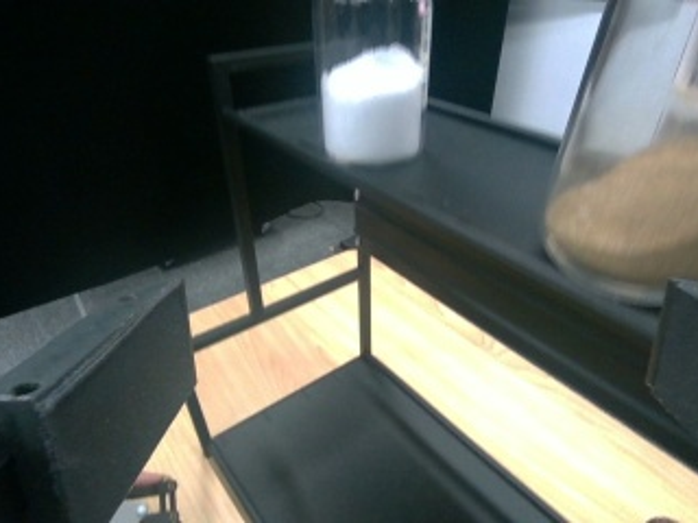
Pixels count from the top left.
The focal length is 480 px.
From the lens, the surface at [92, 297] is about 1602 mm away.
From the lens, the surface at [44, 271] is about 1233 mm away.
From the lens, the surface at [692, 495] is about 362 mm away.
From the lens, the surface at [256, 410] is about 458 mm away.
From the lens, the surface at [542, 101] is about 1465 mm away.
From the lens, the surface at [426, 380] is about 480 mm away.
